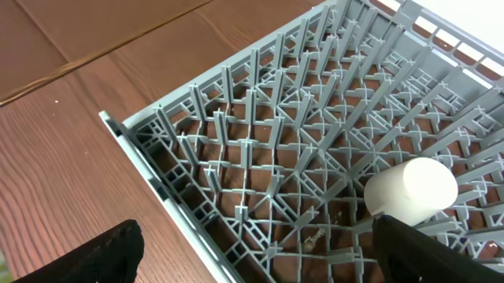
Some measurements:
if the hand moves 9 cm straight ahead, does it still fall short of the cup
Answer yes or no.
yes
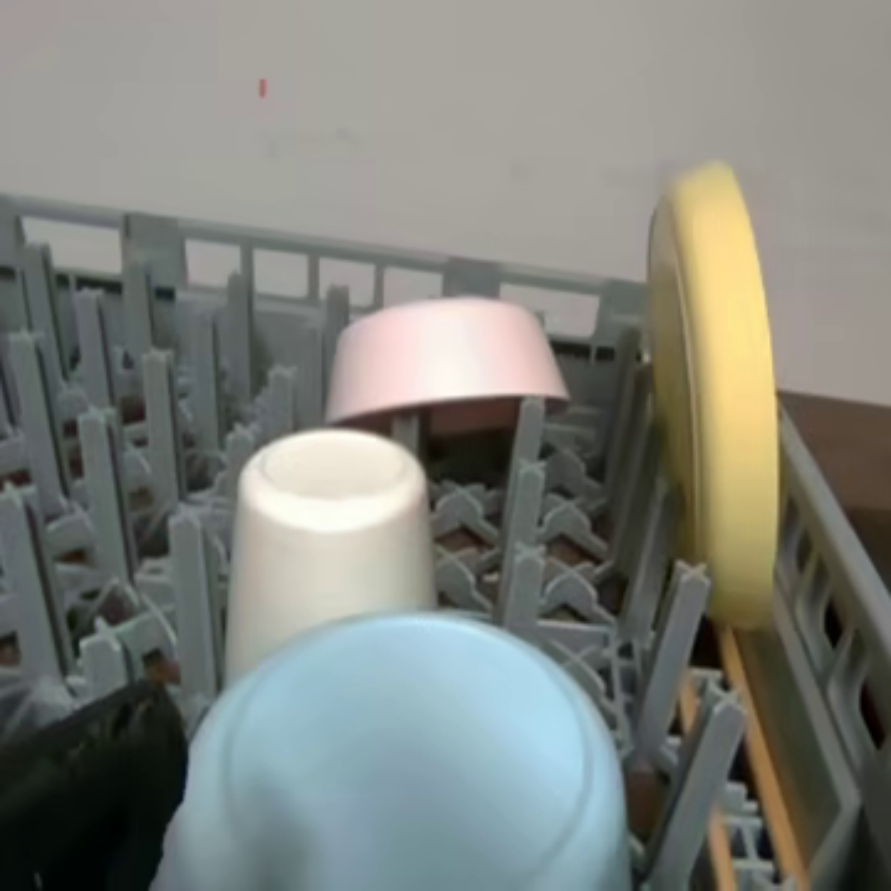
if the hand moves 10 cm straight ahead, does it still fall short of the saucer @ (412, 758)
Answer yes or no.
no
